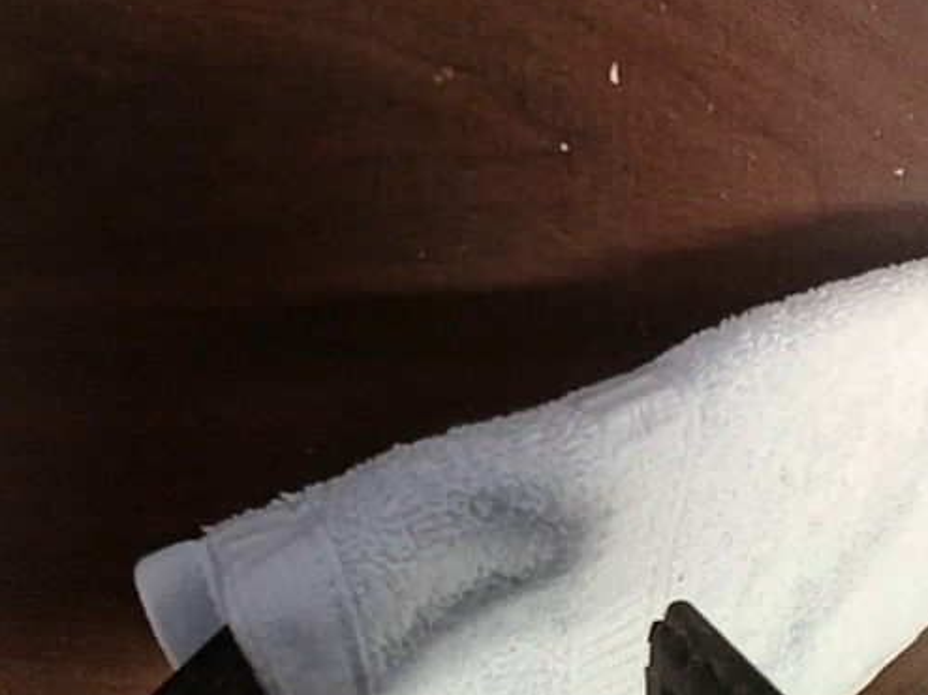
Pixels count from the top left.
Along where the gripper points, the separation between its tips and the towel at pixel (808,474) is 0.05m.
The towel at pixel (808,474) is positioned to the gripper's right.
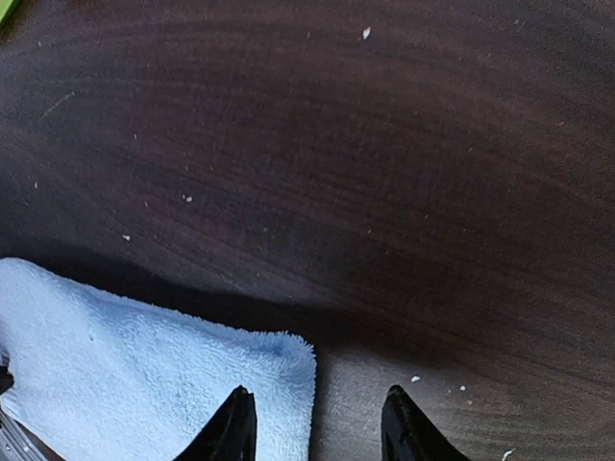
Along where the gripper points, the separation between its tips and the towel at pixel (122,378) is 0.04m.
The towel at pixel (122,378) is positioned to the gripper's left.
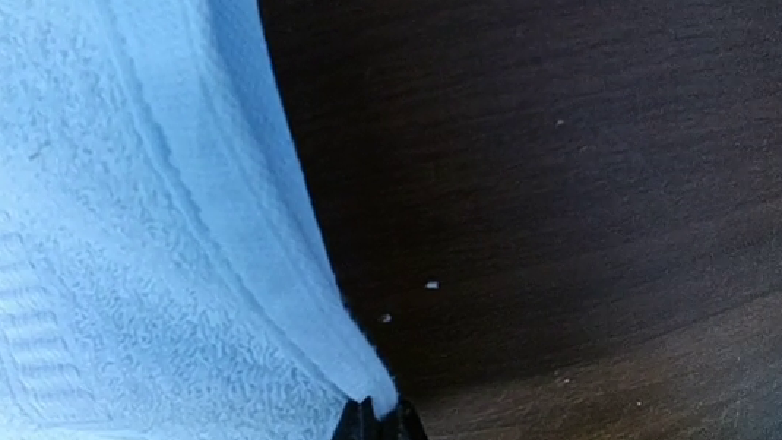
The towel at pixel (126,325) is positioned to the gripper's left.
